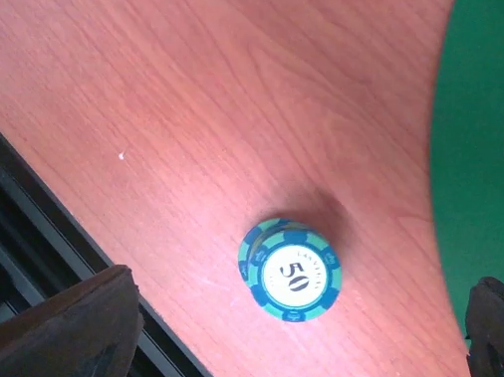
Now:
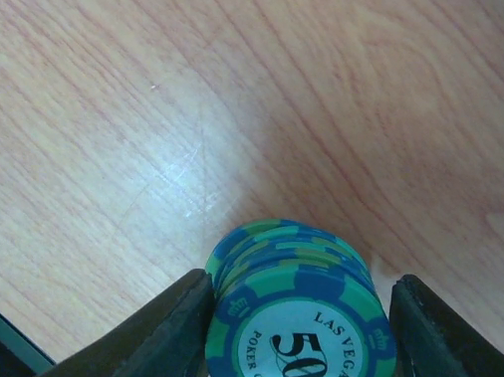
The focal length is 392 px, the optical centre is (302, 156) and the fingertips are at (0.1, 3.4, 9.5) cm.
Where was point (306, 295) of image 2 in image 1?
[290, 243]
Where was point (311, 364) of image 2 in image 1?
[301, 279]
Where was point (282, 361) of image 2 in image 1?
[287, 280]
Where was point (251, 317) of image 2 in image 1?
[267, 260]
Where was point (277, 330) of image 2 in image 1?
[281, 264]
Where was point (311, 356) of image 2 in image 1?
[300, 275]
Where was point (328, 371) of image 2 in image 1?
[310, 281]
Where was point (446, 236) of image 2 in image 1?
[377, 230]
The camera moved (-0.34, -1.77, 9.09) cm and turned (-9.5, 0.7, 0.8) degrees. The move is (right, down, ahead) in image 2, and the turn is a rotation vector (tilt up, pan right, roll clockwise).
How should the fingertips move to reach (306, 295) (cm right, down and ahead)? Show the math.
In image 1: (290, 243)
Lens distortion: small
Without the rotation = (290, 243) rotated by (9.5, -0.7, -0.8) degrees = (286, 177)
Disparity in y = 177 - 295 = -118 px
Pixels from centre = 177 - 156 = 21 px
Depth = (focal length * move down - pixels from centre * move ahead) / disparity = (392 * (-1.77) - 21 * 9.09) / (-118) = (-693.84 - 190.89) / (-118) = -884.73 / (-118) = 7.5 cm
Right of the camera = (x - centre x) * depth / focal length = (306 - 302) * 7.5 / 392 = 0.1 cm
Down from the camera = (y - centre y) * depth / focal length = (295 - 156) * 7.5 / 392 = 2.7 cm
From the fingertips = (right, down, depth) - fingertips = (0.1, 2.7, 7.5) - (0.1, 3.4, 9.5) = (0.0, -0.7, -2.0) cm
Between the fingers? maybe
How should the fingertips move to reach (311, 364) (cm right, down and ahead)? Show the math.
In image 1: (301, 279)
Lens distortion: small
Without the rotation = (301, 279) rotated by (9.5, -0.7, -0.8) degrees = (298, 211)
Disparity in y = 211 - 364 = -153 px
Pixels from centre = 211 - 156 = 55 px
Depth = (focal length * move down - pixels from centre * move ahead) / disparity = (392 * (-1.77) - 55 * 9.09) / (-153) = (-693.84 - 499.95) / (-153) = -1193.79 / (-153) = 7.8 cm
Right of the camera = (x - centre x) * depth / focal length = (311 - 302) * 7.8 / 392 = 0.2 cm
Down from the camera = (y - centre y) * depth / focal length = (364 - 156) * 7.8 / 392 = 4.1 cm
From the fingertips = (right, down, depth) - fingertips = (0.2, 4.1, 7.8) - (0.1, 3.4, 9.5) = (0.1, 0.7, -1.7) cm
Between the fingers? yes
